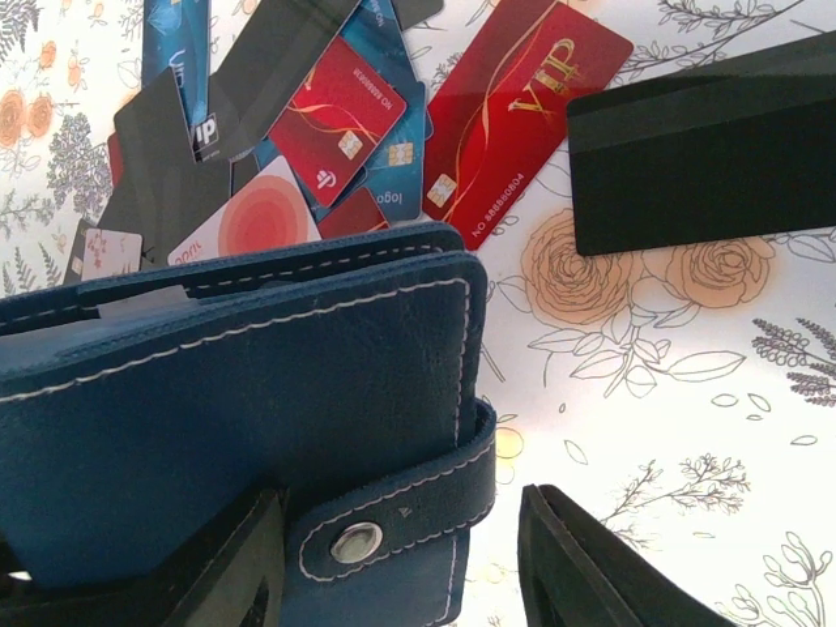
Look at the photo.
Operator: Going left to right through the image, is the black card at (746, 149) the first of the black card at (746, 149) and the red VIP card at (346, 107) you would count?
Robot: No
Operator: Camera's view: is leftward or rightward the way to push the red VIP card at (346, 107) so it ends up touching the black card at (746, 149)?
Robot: Rightward
